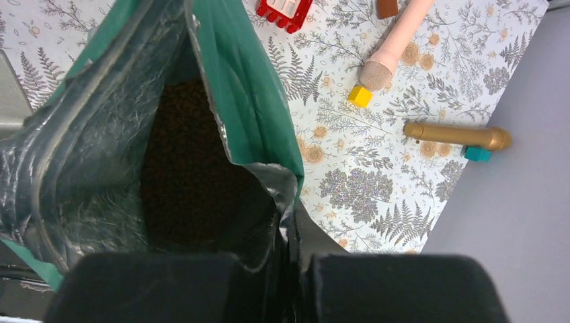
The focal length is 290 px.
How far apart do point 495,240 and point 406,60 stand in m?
0.378

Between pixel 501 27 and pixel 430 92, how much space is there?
19.4cm

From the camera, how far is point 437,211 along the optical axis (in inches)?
24.02

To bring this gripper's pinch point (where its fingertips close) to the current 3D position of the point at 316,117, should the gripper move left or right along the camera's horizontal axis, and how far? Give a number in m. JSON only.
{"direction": "right", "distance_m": 0.048}

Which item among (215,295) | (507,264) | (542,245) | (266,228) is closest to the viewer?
(215,295)

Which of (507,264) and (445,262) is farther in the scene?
(507,264)

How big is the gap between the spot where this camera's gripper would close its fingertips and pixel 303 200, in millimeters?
359

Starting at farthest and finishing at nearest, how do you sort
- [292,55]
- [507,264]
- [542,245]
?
[507,264], [542,245], [292,55]

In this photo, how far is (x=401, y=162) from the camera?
0.551 m

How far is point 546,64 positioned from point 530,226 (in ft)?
1.062

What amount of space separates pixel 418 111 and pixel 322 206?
0.249m

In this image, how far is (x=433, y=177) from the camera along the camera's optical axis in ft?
1.919

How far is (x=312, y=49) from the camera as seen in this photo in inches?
17.61

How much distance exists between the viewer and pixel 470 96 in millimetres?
565

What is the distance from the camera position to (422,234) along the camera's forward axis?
0.613 meters

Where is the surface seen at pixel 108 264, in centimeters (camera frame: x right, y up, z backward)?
(-2.1, -1.2, -3.4)

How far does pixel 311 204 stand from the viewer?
512 millimetres

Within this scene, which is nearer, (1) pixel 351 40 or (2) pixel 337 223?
(1) pixel 351 40

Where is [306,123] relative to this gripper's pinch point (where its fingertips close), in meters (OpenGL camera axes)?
(0.032, 0.085, -0.324)

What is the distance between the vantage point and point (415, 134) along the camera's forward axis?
1.708 feet

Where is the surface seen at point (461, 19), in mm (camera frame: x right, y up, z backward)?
(313, 261, -518)

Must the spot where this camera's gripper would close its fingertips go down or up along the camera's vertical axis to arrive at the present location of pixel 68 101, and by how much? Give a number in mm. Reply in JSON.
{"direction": "up", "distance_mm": 40}

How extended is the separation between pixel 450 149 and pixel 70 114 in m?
0.627

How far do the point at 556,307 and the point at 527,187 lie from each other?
0.199 meters

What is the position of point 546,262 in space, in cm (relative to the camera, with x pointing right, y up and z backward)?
(42.1, -15.8, -46.9)

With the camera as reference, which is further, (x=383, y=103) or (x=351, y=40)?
(x=383, y=103)

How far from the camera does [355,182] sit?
53.0 centimetres
